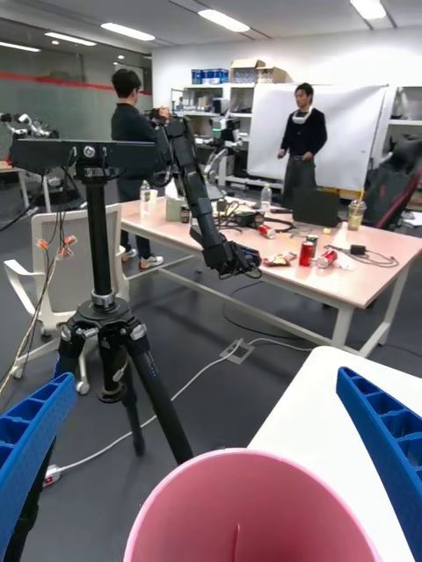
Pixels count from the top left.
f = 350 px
<question>So how far away from us is the surface at (285,298) in this picture? I need it in m. Round it.</question>
<answer>2.9 m</answer>
<question>If I'm looking through this camera, how far away is the surface at (316,264)? I need it in m. Round it.</question>
<answer>1.5 m</answer>
<question>is the surface at (214,103) more distant from the lens than the surface at (200,466)
(yes/no)</question>
<answer>yes</answer>
